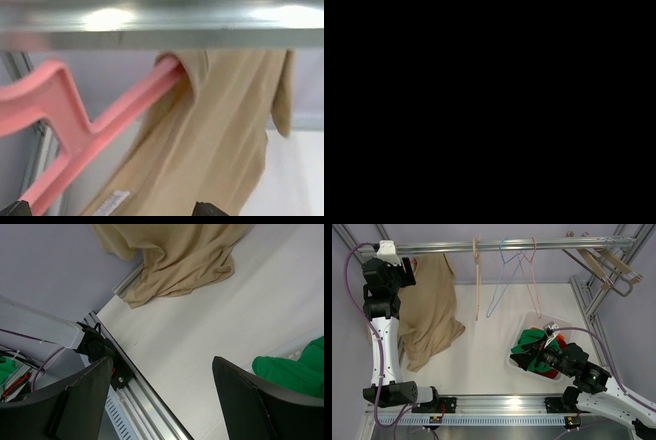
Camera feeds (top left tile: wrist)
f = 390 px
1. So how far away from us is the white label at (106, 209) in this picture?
226 millimetres
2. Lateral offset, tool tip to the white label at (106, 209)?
5 millimetres left
